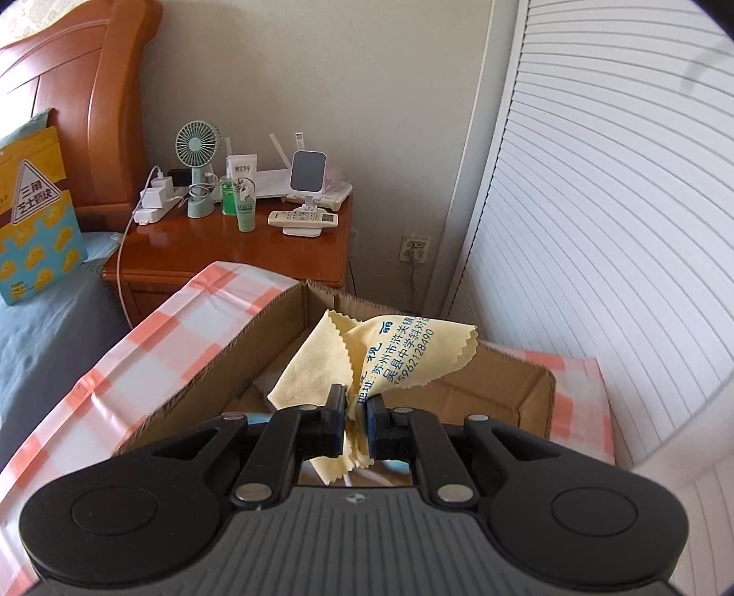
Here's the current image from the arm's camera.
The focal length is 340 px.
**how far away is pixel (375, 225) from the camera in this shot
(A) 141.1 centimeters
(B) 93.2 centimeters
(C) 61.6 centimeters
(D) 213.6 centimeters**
(B) 93.2 centimeters

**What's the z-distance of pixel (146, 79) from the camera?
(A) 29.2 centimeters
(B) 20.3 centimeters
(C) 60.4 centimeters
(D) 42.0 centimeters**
(C) 60.4 centimeters

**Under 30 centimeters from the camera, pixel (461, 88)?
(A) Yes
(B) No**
(B) No

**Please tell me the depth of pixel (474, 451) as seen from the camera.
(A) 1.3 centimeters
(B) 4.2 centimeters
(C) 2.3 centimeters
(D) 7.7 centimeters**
(D) 7.7 centimeters

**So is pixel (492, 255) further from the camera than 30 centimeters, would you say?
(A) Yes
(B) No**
(A) Yes

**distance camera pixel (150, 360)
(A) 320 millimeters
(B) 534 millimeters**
(A) 320 millimeters

